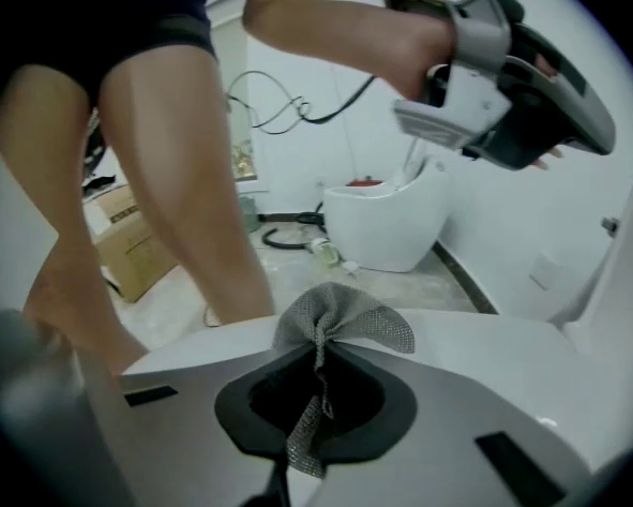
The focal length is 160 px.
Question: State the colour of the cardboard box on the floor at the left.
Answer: The cardboard box is brown.

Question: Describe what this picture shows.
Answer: A gripper holds a crumpled grey cloth in a white-walled room, with a person's bare legs at the left, another handheld device on an arm at the upper right, and a white tub-like fixture in the background.

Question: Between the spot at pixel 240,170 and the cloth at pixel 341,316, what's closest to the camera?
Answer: the cloth at pixel 341,316

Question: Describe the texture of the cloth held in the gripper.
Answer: The cloth has a fine, mesh-like grid texture.

